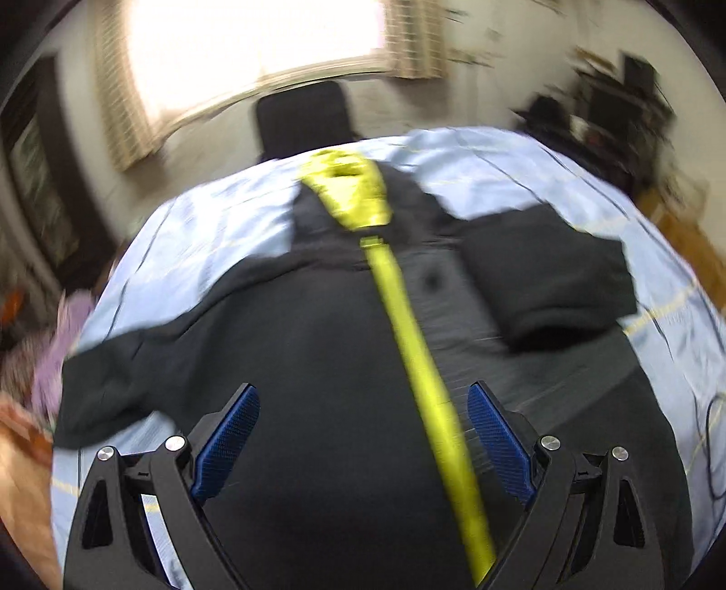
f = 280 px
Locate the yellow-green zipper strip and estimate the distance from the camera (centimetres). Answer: (x=409, y=327), 21.0 cm
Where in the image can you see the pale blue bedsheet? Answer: (x=204, y=218)
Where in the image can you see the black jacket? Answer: (x=318, y=363)
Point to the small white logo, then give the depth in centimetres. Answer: Small white logo not found
